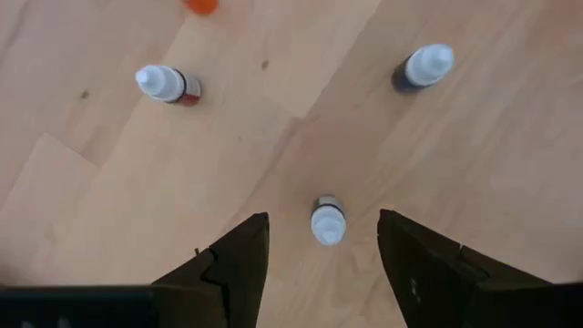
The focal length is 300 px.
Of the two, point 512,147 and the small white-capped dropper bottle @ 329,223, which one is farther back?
point 512,147
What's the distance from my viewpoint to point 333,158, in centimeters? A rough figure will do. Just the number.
18
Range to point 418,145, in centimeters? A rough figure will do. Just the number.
18
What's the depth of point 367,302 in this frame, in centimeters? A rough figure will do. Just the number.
19
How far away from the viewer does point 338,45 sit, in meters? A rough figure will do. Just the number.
0.18
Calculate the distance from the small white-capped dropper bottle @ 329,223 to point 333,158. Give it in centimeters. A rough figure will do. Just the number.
5
